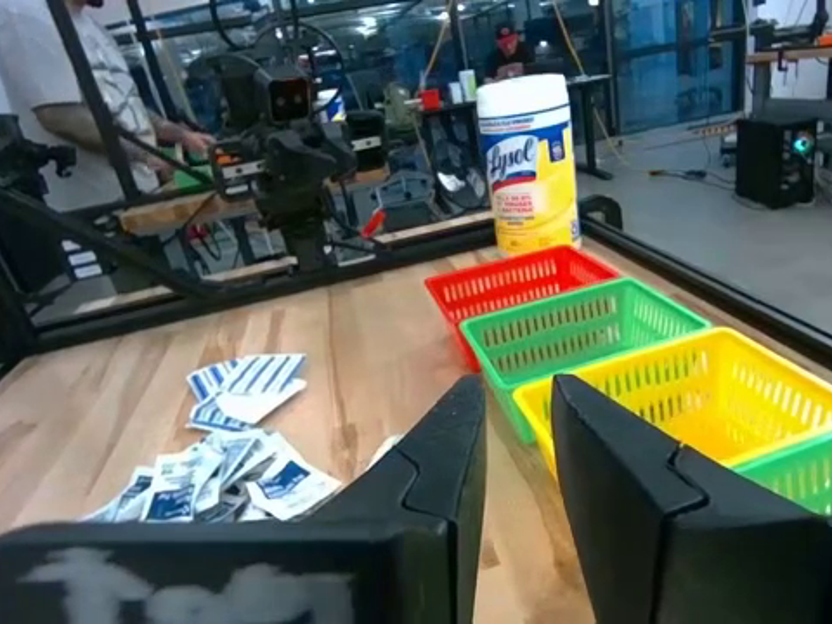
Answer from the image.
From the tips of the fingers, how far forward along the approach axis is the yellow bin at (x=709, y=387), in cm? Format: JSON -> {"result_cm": 23.6}
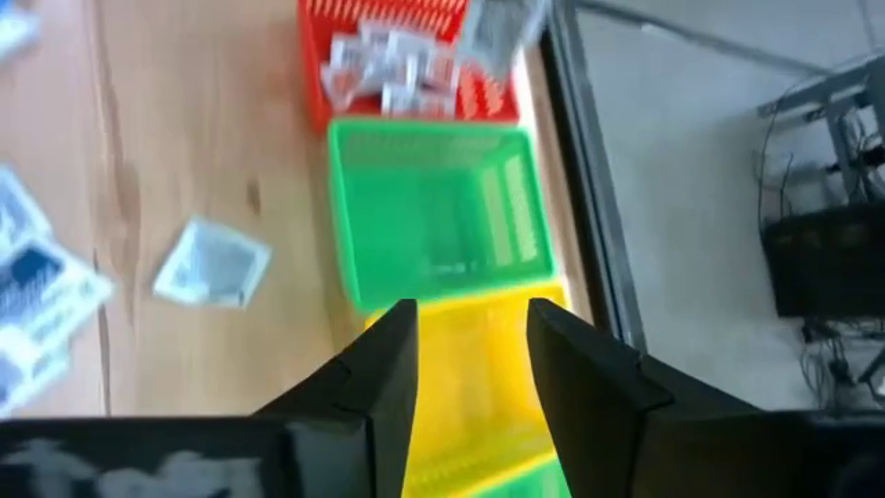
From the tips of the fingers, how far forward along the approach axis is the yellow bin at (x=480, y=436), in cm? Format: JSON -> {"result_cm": 16.0}
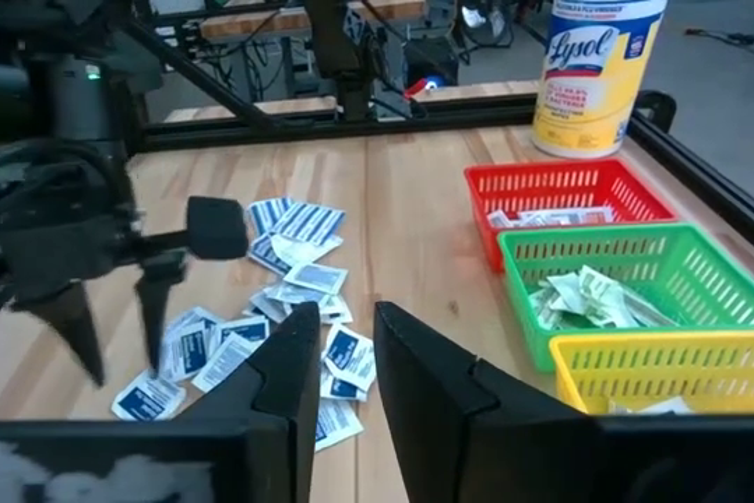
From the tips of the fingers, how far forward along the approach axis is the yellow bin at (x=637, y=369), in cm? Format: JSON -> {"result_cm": 14.6}
